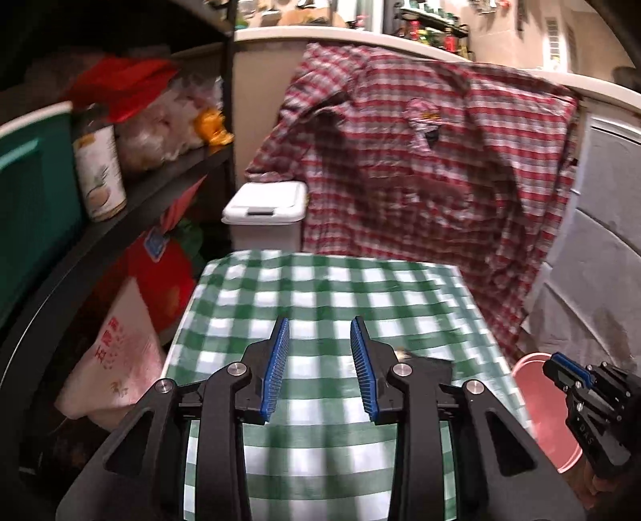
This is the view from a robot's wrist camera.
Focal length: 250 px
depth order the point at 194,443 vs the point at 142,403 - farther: The point at 194,443.
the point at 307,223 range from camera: 74.9 centimeters.
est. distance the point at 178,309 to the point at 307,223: 44.6 centimeters.
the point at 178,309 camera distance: 47.9 centimeters.
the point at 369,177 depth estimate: 65.9 centimeters.
